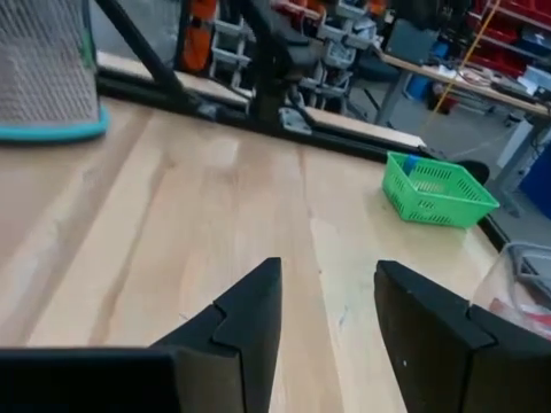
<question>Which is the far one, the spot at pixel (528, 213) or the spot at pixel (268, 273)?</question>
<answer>The spot at pixel (528, 213).</answer>
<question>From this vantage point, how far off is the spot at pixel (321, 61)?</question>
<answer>2.13 m.</answer>
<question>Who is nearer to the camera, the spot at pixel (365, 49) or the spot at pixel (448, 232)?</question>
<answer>The spot at pixel (448, 232).</answer>
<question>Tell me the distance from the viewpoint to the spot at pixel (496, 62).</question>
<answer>3.82 m.</answer>
